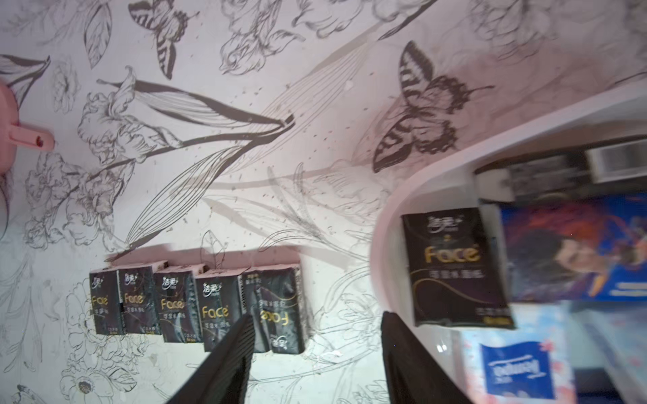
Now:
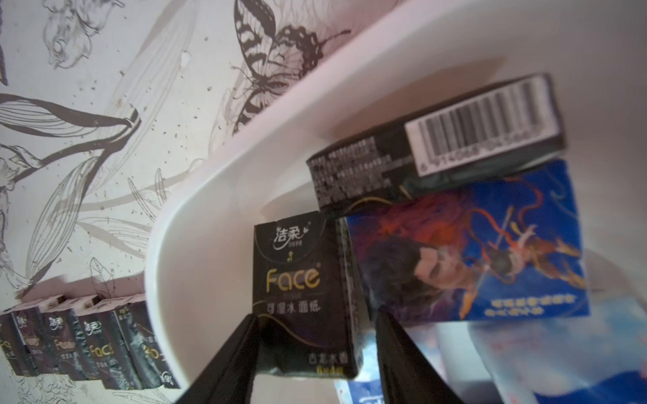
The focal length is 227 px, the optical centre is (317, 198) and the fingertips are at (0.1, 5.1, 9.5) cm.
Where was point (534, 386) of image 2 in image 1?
out of view
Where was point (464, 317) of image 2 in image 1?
[594, 295]
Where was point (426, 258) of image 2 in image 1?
[568, 247]
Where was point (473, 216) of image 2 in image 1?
[608, 220]
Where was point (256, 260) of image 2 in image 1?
[409, 240]
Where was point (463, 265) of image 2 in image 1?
[597, 255]
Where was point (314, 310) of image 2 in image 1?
[478, 276]
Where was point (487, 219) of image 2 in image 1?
[618, 223]
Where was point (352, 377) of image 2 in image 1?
[516, 328]
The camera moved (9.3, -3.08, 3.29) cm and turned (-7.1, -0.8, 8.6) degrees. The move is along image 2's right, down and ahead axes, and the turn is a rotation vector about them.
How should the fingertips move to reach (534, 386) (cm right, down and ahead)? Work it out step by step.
Same point in image 1: out of view, so can't triangulate
Depth by eye ≈ 7.8 cm
Right of the camera ≈ 7.5 cm
Down from the camera ≈ 6.1 cm
Offset = (right, down, depth) − fingertips = (7.5, 6.1, 7.8) − (0.1, 5.1, 9.5) = (7.4, 1.0, -1.7) cm
Is that point where the fingertips would close? no
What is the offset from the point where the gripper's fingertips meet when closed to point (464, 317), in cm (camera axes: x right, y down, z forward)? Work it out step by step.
Same point in image 1: (594, 295)
Lens distortion: small
Corrected for the turn = (594, 295) rotated by (7.1, 0.8, -8.6) degrees = (602, 223)
Disparity in x = 602 − 464 = 138 px
Pixels from centre = 602 − 317 = 285 px
Depth = (focal length × move right − pixels from centre × move ahead) / disparity = (227 × 9.3 − 285 × 3.29) / 138 = (2111.1 − 937.65) / 138 = 1173.45 / 138 = 8.5 cm
Right of the camera ≈ 5.5 cm
Down from the camera ≈ 4.2 cm
Offset = (right, down, depth) − fingertips = (5.5, 4.2, 8.5) − (0.1, 5.1, 9.5) = (5.4, -0.9, -1.0) cm
Is that point where the fingertips would close? no
